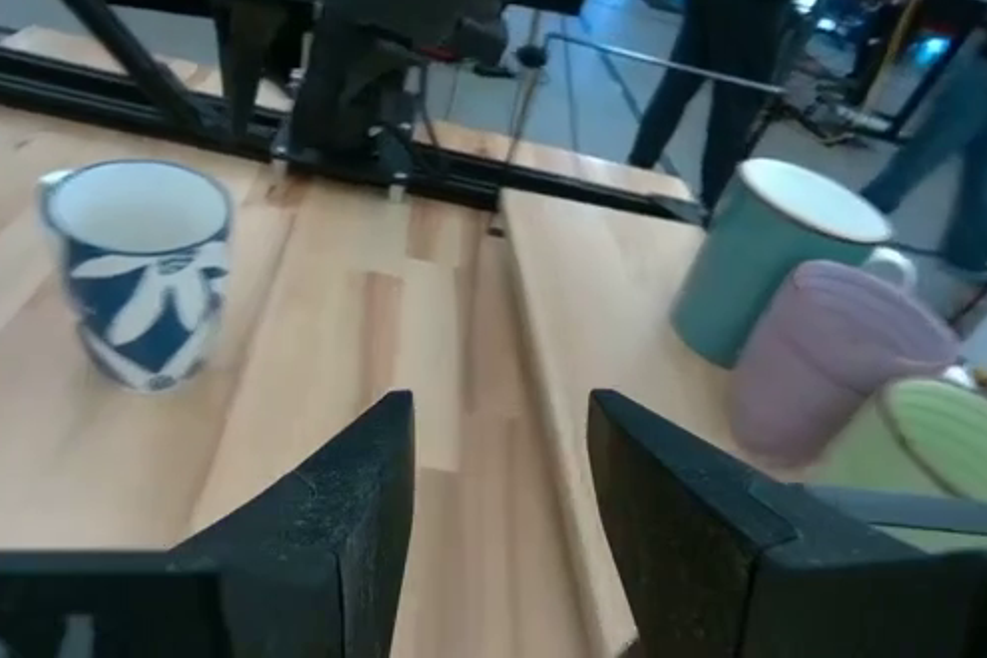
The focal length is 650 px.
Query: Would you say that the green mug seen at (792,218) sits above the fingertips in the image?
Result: yes
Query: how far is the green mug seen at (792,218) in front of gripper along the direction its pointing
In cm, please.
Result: 27.2 centimeters
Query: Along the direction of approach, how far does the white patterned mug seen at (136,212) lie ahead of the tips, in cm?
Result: 24.9 centimeters
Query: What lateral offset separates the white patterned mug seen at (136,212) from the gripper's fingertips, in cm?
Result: 18.1 centimeters to the left
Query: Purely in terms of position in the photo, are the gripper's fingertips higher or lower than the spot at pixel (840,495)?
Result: higher
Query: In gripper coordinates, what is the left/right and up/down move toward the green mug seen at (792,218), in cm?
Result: 18.9 centimeters to the right; 3.0 centimeters down
